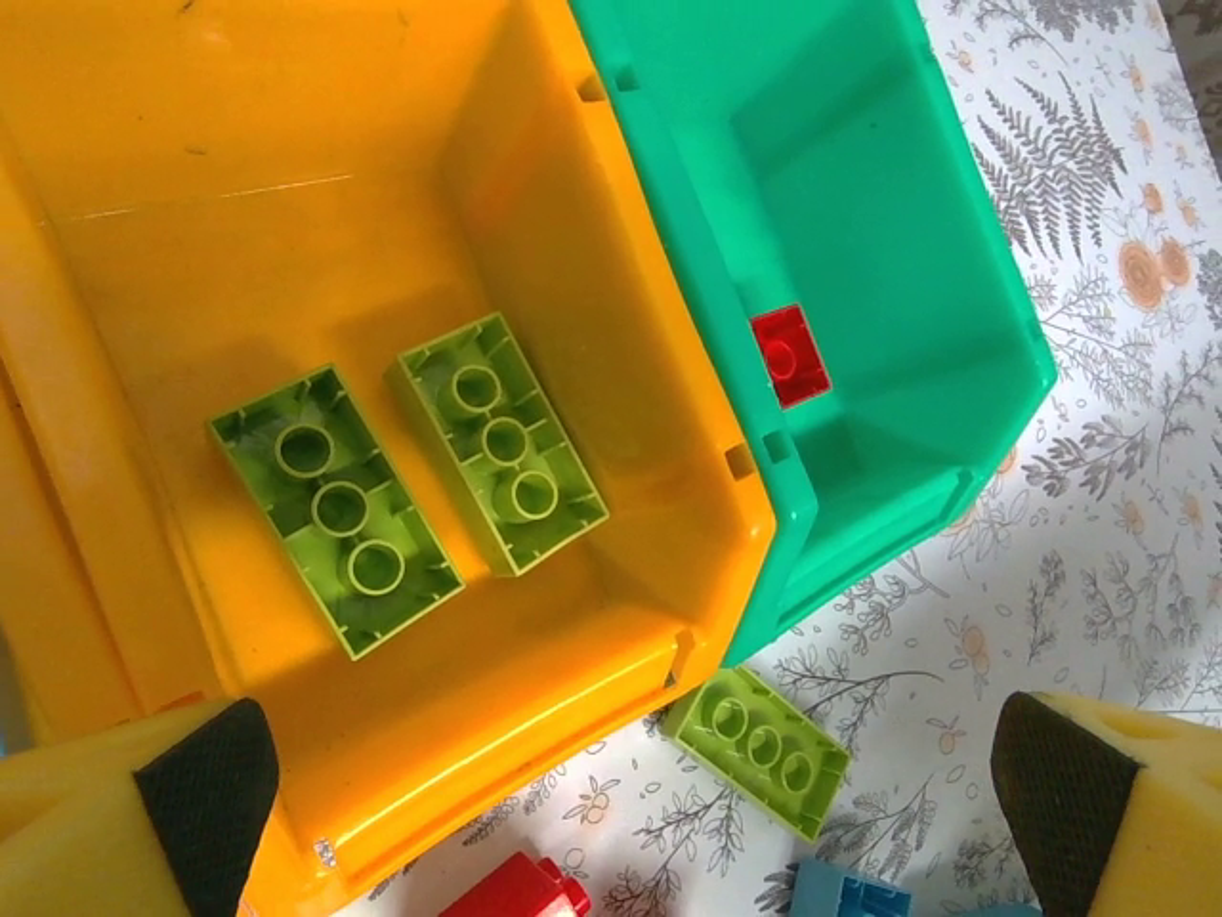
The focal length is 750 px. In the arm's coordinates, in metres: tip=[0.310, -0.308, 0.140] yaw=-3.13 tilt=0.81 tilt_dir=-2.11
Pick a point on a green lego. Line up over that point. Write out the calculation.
Green lego: pixel (302, 449)
Going straight down, the gripper lands at: (414, 677)
Gap right in the image ≈ -0.032 m
Gap up in the image ≈ 0.054 m
Image right, in the arm's axes = (cos(yaw), sin(yaw)) = (cos(-3.13), sin(-3.13)) = (-1.000, -0.012)
Image up, in the arm's axes = (-sin(yaw), cos(yaw)) = (0.012, -1.000)
Move = gap right × image right + gap up × image up = -0.032 × (-1.000, -0.012) + 0.054 × (0.012, -1.000) = (0.033, -0.054) m
Target = tip + move = (0.310, -0.308) + (0.033, -0.054) = (0.343, -0.362) m
Distance to move = √(0.033² + (-0.054)²) = 0.063 m
Lined up before the move (within 0.02 m)? 0.063 ≥ 0.02, so no
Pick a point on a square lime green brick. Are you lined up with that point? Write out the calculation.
Square lime green brick: pixel (468, 390)
Going straight down, the gripper lands at: (414, 677)
Gap right in the image ≈ 0.007 m
Gap up in the image ≈ 0.074 m
Image right, in the arm's axes = (cos(yaw), sin(yaw)) = (cos(-3.13), sin(-3.13)) = (-1.000, -0.012)
Image up, in the arm's axes = (-sin(yaw), cos(yaw)) = (0.012, -1.000)
Move = gap right × image right + gap up × image up = 0.007 × (-1.000, -0.012) + 0.074 × (0.012, -1.000) = (-0.006, -0.074) m
Target = tip + move = (0.310, -0.308) + (-0.006, -0.074) = (0.304, -0.382) m
Distance to move = √((-0.006)² + (-0.074)²) = 0.074 m
Lined up (within 0.02 m)? 0.074 ≥ 0.02, so no
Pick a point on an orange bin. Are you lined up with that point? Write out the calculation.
Orange bin: pixel (256, 191)
Going straight down, the gripper lands at: (414, 677)
Gap right in the image ≈ -0.048 m
Gap up in the image ≈ 0.127 m
Image right, in the arm's axes = (cos(yaw), sin(yaw)) = (cos(-3.13), sin(-3.13)) = (-1.000, -0.012)
Image up, in the arm's axes = (-sin(yaw), cos(yaw)) = (0.012, -1.000)
Move = gap right × image right + gap up × image up = -0.048 × (-1.000, -0.012) + 0.127 × (0.012, -1.000) = (0.050, -0.126) m
Target = tip + move = (0.310, -0.308) + (0.050, -0.126) = (0.360, -0.434) m
Distance to move = √(0.050² + (-0.126)²) = 0.136 m
Lined up (within 0.02 m)? 0.136 ≥ 0.02, so no
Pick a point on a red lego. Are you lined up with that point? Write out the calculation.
Red lego: pixel (783, 333)
Going straight down, the gripper lands at: (414, 677)
Gap right in the image ≈ 0.111 m
Gap up in the image ≈ 0.106 m
Image right, in the arm's axes = (cos(yaw), sin(yaw)) = (cos(-3.13), sin(-3.13)) = (-1.000, -0.012)
Image up, in the arm's axes = (-sin(yaw), cos(yaw)) = (0.012, -1.000)
Move = gap right × image right + gap up × image up = 0.111 × (-1.000, -0.012) + 0.106 × (0.012, -1.000) = (-0.110, -0.107) m
Target = tip + move = (0.310, -0.308) + (-0.110, -0.107) = (0.200, -0.415) m
Distance to move = √((-0.110)² + (-0.107)²) = 0.153 m
Lined up (within 0.02 m)? 0.153 ≥ 0.02, so no
